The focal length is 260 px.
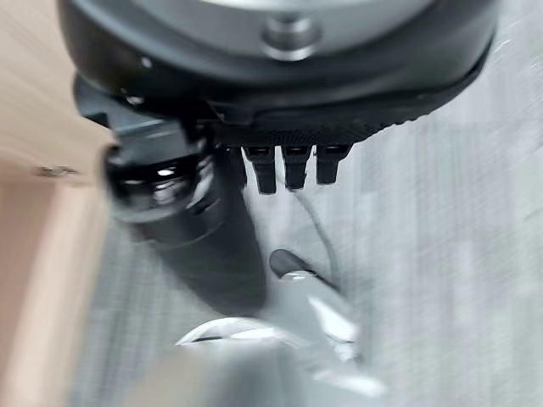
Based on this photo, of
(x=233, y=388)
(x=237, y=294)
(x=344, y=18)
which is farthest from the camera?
(x=233, y=388)

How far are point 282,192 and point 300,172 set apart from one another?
1.604 ft

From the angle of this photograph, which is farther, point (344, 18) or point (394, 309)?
point (394, 309)

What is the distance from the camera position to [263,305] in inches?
5.87

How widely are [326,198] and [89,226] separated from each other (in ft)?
1.92

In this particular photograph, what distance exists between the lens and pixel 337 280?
558mm

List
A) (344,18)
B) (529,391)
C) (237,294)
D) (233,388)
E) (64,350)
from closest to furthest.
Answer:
(344,18), (237,294), (233,388), (529,391), (64,350)

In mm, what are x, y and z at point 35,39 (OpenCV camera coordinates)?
(-270, -198, 288)

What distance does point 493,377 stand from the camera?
47.4cm

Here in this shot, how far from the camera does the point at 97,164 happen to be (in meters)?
0.60

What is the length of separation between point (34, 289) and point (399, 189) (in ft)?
2.95

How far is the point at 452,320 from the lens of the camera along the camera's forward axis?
506 mm

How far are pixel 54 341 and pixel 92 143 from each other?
46.6cm

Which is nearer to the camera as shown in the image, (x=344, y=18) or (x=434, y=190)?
(x=344, y=18)

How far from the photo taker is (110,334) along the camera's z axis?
0.63 metres

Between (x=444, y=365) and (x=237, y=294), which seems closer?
(x=237, y=294)

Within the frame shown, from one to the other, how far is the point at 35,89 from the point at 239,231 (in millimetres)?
462

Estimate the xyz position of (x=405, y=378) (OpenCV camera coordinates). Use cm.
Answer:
(26.7, 33.1, 49.9)

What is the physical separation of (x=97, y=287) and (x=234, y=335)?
2.079 feet

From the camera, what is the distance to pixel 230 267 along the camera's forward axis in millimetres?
98

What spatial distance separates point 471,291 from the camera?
0.51 metres

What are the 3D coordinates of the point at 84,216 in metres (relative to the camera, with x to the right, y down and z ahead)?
(-0.464, 0.014, 0.639)

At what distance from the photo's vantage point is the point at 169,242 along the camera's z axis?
0.236 ft
